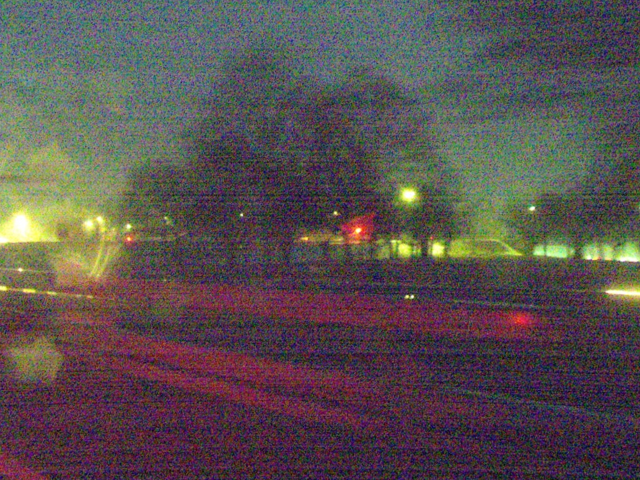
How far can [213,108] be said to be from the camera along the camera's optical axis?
3556 centimetres

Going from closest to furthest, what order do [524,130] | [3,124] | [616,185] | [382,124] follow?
[524,130] < [382,124] < [3,124] < [616,185]

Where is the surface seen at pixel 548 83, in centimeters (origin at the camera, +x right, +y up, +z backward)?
(363, 243, -993)

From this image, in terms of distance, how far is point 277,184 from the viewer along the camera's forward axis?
33.7m

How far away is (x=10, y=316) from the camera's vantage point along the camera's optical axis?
41.5 feet

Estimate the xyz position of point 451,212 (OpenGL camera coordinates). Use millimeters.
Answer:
(7674, 1619, -36558)

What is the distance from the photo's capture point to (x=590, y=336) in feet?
37.0

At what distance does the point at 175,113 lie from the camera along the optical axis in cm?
3834

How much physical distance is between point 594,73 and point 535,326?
6353mm

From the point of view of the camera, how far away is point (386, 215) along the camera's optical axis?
3515cm

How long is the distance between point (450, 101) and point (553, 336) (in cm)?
476

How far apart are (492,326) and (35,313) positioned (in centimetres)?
957

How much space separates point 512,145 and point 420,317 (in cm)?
726

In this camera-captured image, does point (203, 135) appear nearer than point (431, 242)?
Yes

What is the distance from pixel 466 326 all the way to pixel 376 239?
28121 mm

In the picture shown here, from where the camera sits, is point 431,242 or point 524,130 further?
point 431,242

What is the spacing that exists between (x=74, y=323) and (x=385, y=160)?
27773 mm

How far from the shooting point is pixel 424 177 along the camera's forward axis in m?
38.6

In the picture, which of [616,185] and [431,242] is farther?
[431,242]

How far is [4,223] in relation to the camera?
45397 millimetres

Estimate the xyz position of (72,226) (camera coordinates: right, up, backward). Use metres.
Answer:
(-19.37, 0.98, -47.51)

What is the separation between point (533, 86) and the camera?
31.6 ft

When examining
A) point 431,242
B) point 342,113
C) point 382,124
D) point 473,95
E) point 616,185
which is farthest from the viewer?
point 431,242
